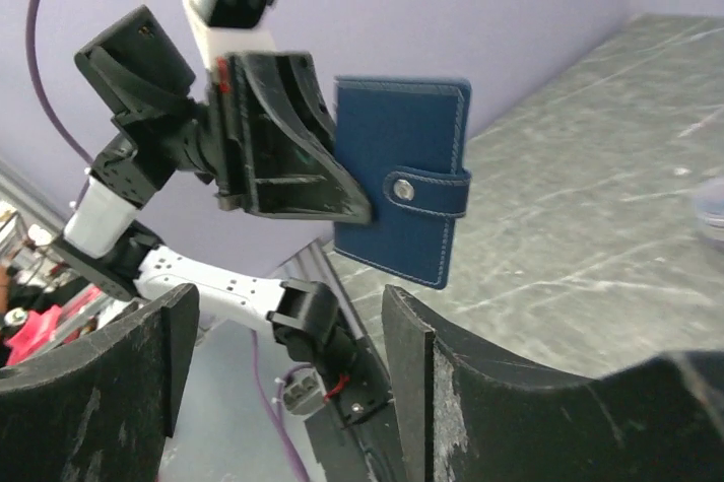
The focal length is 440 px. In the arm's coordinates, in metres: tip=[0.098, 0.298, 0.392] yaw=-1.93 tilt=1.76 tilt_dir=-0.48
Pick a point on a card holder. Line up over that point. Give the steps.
Card holder: pixel (399, 116)
Where the gripper would land: below the image
Gap right in the image ≈ 0.056 m
Gap up in the image ≈ 0.101 m
Image right, in the arm's axes = (cos(yaw), sin(yaw)) = (cos(-1.93), sin(-1.93)) = (-0.352, -0.936)
Image up, in the arm's axes = (-sin(yaw), cos(yaw)) = (0.936, -0.352)
Move = gap right · image right + gap up · image up = 0.056 · (-0.352, -0.936) + 0.101 · (0.936, -0.352) = (0.075, -0.088) m
Target = tip + move = (0.098, 0.298) + (0.075, -0.088) = (0.173, 0.210) m
Distance to move = √(0.075² + (-0.088)²) = 0.116 m
Lined up before moving (within 0.02 m)? 0.116 ≥ 0.02, so no
